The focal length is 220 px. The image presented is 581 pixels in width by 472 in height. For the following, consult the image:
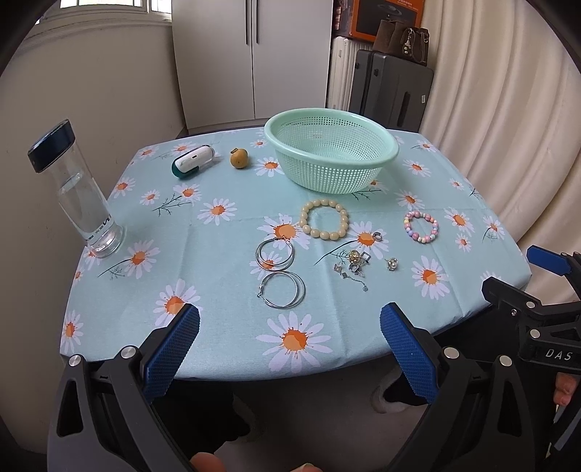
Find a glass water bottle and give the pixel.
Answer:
(74, 188)

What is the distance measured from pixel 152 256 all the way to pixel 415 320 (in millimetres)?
326

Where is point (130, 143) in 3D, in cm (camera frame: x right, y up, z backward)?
(-69.9, 43.5, -71.0)

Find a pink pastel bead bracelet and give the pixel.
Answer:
(421, 227)

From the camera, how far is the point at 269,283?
23.7 centimetres

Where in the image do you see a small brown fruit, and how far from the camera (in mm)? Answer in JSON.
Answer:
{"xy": [239, 158], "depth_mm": 348}

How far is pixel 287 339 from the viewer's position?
199 mm

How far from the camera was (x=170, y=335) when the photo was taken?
0.254 ft

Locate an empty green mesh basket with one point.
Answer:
[330, 129]

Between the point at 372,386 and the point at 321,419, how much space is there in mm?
169

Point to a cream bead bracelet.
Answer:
(324, 219)

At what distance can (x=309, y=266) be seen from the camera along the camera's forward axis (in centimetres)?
25.1

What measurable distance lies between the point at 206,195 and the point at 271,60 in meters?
1.304

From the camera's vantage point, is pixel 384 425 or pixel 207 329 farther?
pixel 384 425

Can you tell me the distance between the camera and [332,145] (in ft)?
1.323

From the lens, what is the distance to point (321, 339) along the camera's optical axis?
0.200 meters

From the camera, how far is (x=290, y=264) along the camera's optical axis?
252 mm

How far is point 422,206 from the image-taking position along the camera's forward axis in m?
0.325

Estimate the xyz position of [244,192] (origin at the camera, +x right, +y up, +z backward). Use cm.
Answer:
(-7.2, 7.8, -32.7)

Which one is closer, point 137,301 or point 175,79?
point 137,301

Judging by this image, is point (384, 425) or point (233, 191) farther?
point (384, 425)

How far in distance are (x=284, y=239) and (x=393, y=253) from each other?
0.139 m
